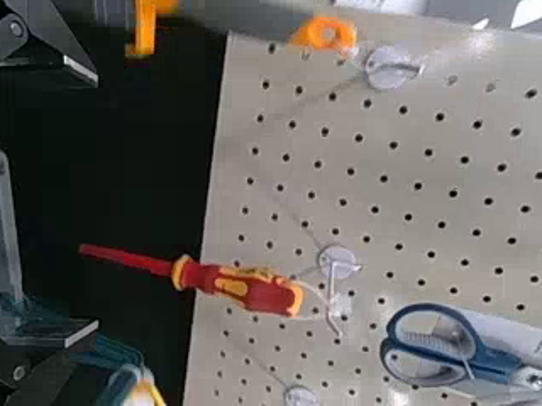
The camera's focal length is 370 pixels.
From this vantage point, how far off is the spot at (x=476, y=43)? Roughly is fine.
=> 27 cm
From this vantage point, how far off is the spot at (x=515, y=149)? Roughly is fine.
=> 29 cm
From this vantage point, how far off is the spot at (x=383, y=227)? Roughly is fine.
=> 33 cm
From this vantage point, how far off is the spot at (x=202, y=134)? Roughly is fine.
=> 35 cm
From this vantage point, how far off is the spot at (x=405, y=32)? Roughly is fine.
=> 28 cm
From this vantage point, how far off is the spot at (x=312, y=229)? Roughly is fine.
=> 34 cm
